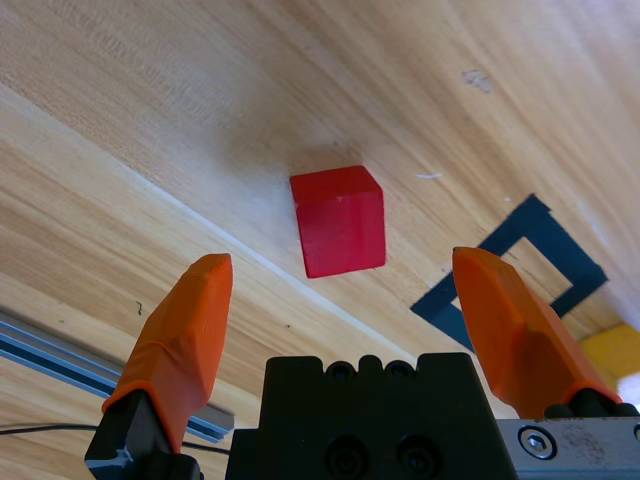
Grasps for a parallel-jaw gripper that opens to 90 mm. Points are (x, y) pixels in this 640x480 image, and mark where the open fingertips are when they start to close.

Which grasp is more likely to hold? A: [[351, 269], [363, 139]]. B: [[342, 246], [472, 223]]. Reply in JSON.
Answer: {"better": "A", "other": "finger_hits_object"}

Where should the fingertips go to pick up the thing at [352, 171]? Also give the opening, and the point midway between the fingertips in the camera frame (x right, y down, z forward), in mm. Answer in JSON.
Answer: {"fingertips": [[273, 222], [390, 202]], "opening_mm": 63, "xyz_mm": [7, -16, 207]}

